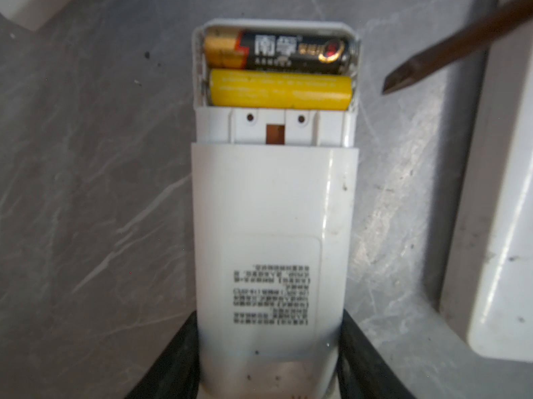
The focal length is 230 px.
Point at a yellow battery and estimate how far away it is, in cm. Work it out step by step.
Pixel: (255, 89)
Opposite edges: (209, 86), (351, 94)
Span in pixels = √((351 − 209)² + (94 − 86)²) = 142 px
Physical span ≈ 4.3 cm
Depth = focal length × physical span ÷ span in pixels = 230 × 4.3 ÷ 142 = 7.0 cm
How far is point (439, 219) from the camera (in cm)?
8.3
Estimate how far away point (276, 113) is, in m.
0.070
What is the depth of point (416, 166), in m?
0.080
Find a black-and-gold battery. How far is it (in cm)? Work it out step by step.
Pixel: (235, 49)
Opposite edges: (203, 46), (351, 54)
Span in pixels = √((351 − 203)² + (54 − 46)²) = 148 px
Physical span ≈ 4.4 cm
Depth = focal length × physical span ÷ span in pixels = 230 × 4.4 ÷ 148 = 6.8 cm
